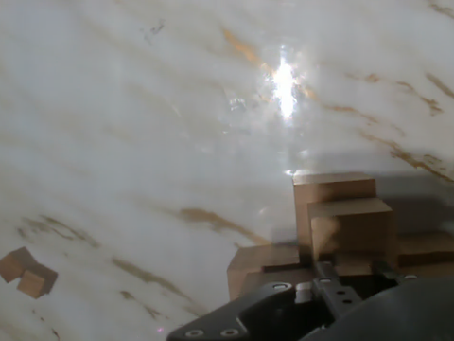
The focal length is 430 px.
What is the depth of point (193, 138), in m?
0.365
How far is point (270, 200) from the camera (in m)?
0.366
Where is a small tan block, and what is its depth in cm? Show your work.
Location: (18, 260)
Edges: (7, 254), (22, 274)
Size in pixels = sqrt((22 - 7)**2 + (274 - 254)**2) = 25 px
Physical size ~ 2.1 cm
Depth = focal length * physical size / size in pixels = 430 * 2.1 / 25 = 36.1 cm
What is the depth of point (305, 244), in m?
0.305
